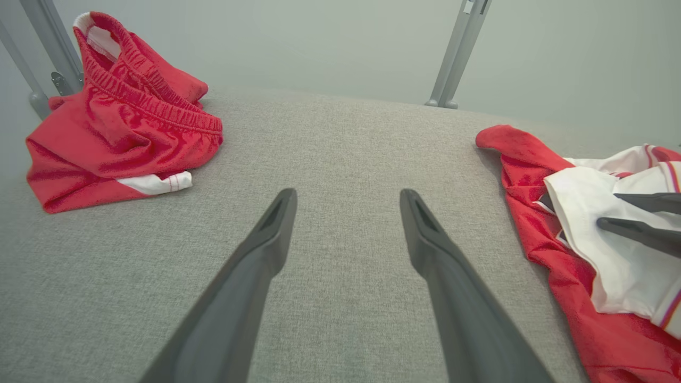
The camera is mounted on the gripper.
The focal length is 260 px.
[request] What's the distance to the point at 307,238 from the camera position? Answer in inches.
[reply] Approximately 8.1 in.
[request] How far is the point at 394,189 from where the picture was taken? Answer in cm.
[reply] Approximately 25.1 cm.
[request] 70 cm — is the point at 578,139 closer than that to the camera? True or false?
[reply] True.
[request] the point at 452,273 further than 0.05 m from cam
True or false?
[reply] True.
